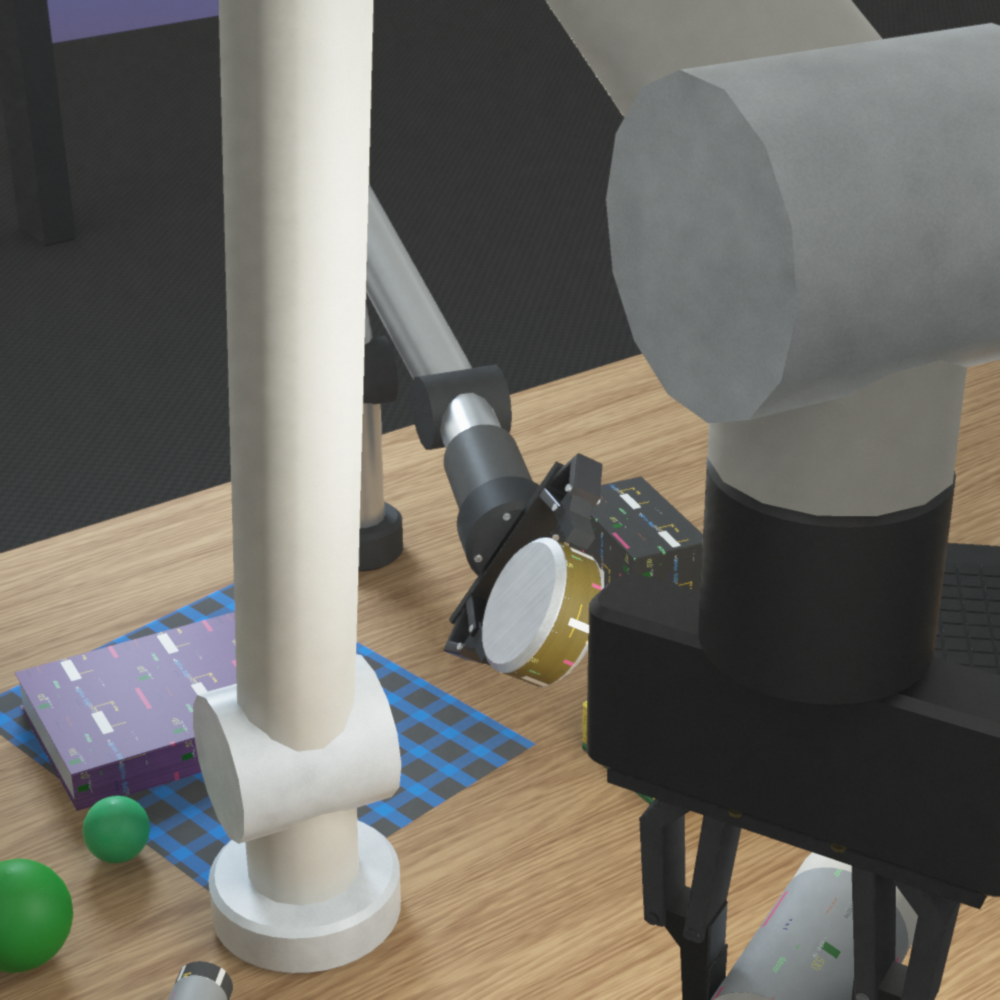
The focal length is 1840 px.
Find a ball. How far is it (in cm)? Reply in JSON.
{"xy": [116, 829], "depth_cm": 117.4}
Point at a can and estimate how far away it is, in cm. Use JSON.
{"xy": [541, 612], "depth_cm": 106.7}
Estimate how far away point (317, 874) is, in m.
1.102
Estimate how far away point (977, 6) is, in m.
6.095
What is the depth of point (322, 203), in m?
0.847
